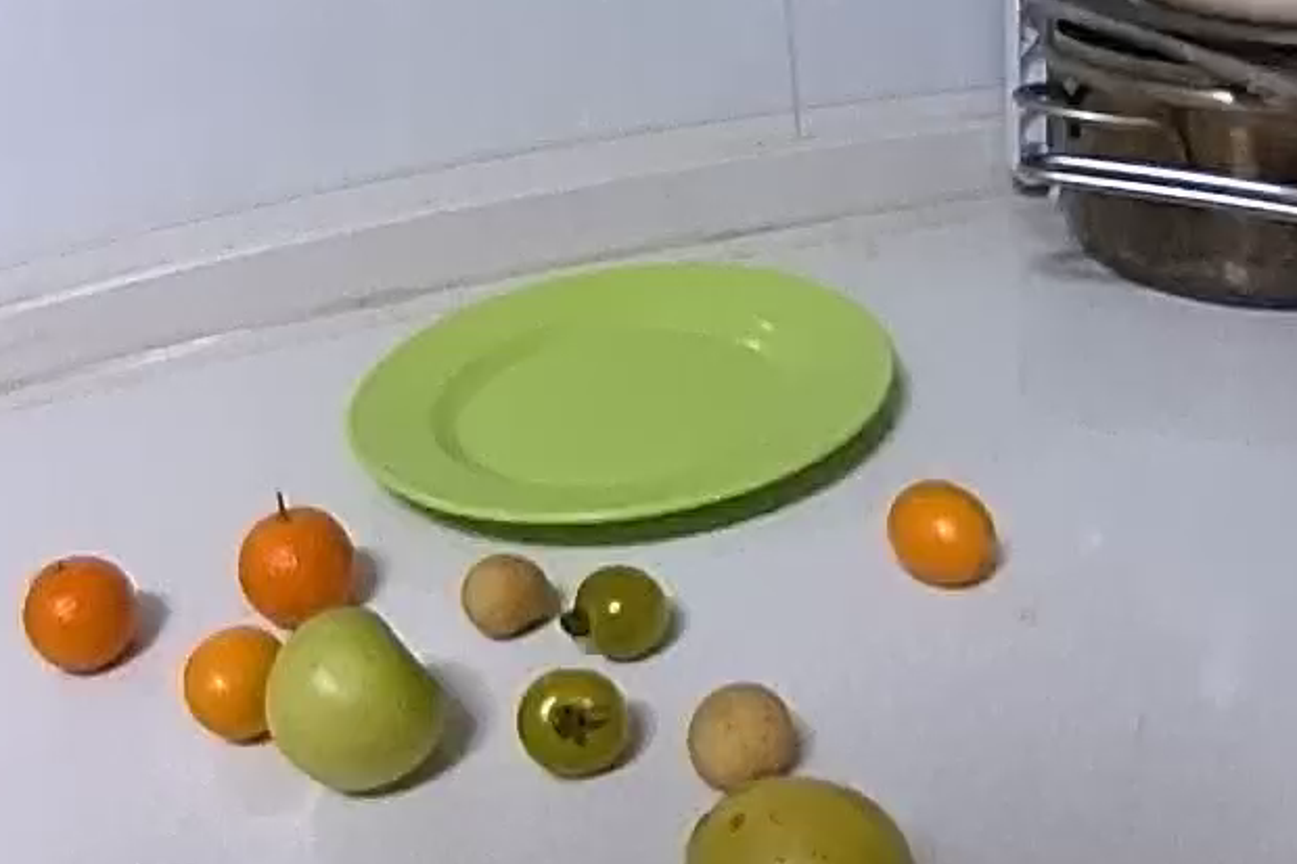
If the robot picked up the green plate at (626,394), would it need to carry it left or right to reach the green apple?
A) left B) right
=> A
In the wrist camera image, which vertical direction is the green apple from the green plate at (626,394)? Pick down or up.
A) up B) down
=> B
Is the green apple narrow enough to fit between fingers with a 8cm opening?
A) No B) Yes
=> B
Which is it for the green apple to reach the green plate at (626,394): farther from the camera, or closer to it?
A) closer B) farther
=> B
